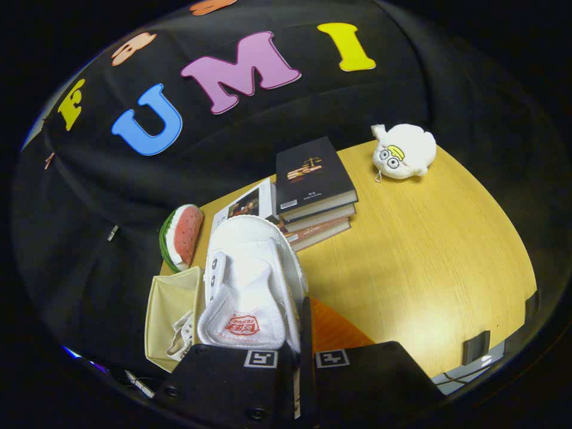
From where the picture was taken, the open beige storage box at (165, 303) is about 0.376 metres away.
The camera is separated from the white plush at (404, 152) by 0.415 metres.
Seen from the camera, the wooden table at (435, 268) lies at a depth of 0.291 metres.
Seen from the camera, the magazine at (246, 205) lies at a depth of 0.577 metres.
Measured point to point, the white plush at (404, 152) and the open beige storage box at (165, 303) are 0.754 metres apart.
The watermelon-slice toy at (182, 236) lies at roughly 0.605 metres from the camera.
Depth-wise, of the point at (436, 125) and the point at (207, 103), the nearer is the point at (207, 103).
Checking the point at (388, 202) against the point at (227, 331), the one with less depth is the point at (227, 331).
